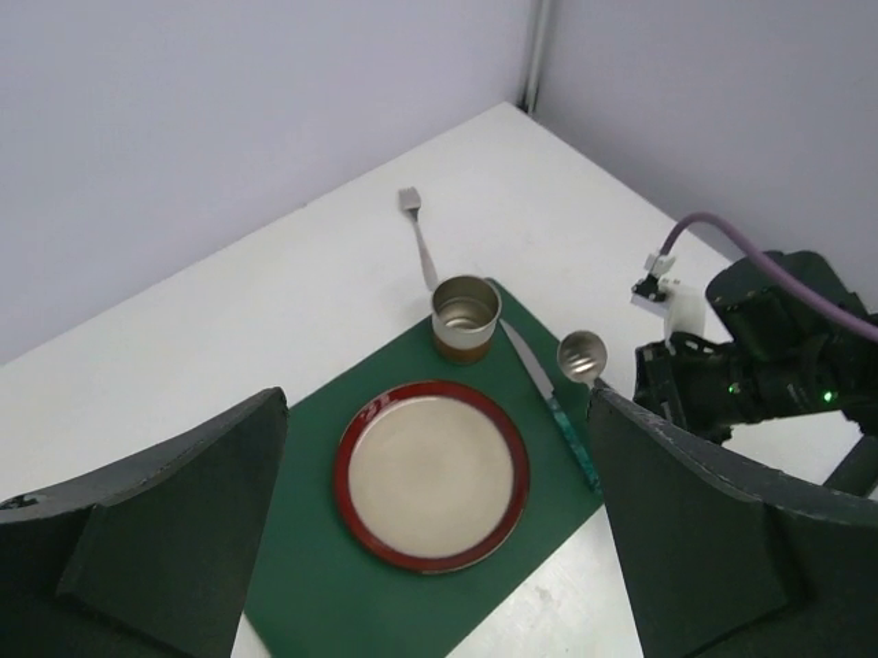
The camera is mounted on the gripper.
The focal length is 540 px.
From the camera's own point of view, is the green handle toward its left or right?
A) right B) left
A) right
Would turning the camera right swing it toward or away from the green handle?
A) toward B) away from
A) toward
